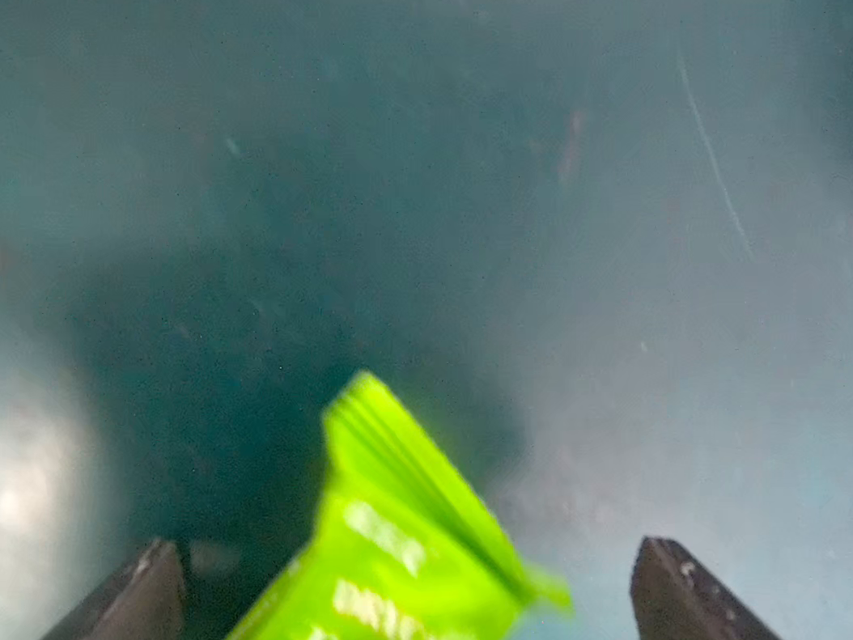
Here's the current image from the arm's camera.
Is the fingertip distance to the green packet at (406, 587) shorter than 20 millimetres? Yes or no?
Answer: Yes
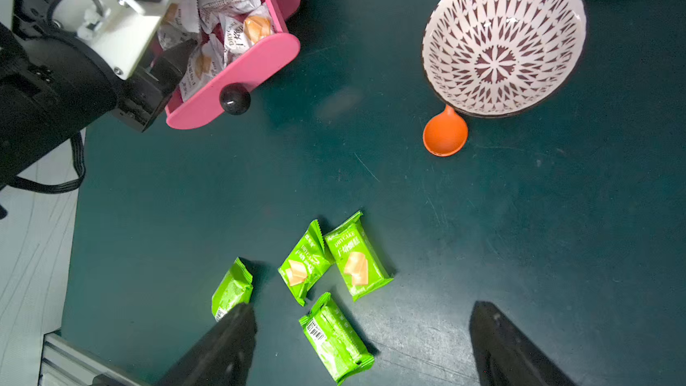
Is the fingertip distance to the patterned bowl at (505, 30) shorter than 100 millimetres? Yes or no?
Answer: No
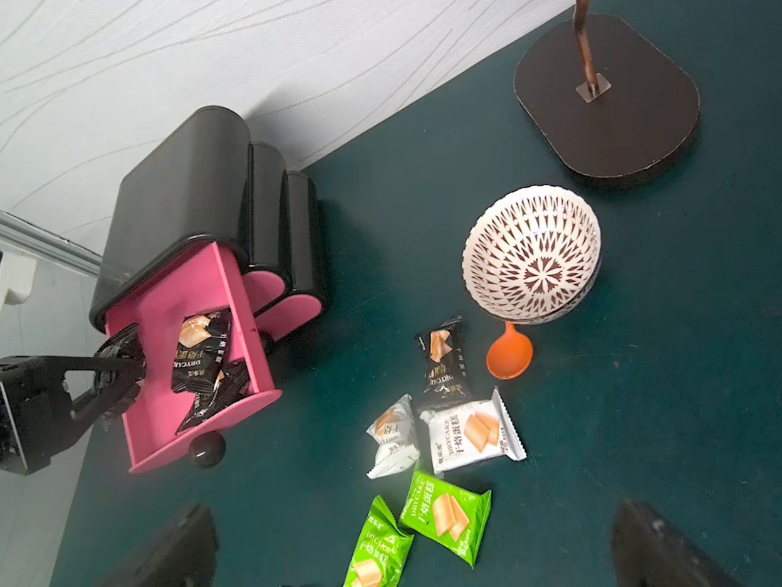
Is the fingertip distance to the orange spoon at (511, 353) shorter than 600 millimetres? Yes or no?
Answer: Yes
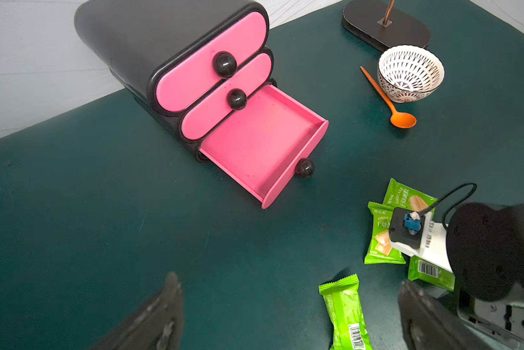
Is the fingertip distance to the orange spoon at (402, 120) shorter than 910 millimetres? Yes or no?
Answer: Yes
